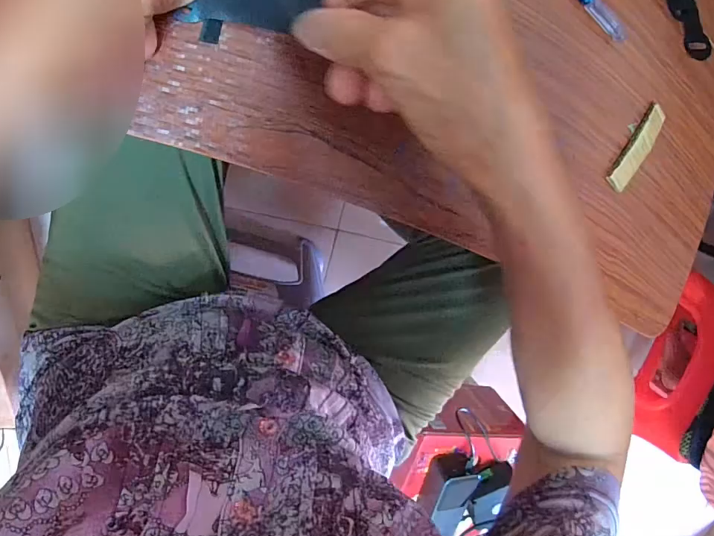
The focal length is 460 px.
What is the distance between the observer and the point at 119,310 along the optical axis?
1.018 feet

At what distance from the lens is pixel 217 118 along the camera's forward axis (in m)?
0.214

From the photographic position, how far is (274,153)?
228 millimetres

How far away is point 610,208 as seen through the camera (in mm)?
301

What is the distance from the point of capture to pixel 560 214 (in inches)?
6.17

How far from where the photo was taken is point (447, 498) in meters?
0.533

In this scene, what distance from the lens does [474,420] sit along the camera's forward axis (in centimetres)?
57.6

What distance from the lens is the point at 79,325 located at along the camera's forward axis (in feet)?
0.999

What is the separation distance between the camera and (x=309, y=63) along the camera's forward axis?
0.219 m
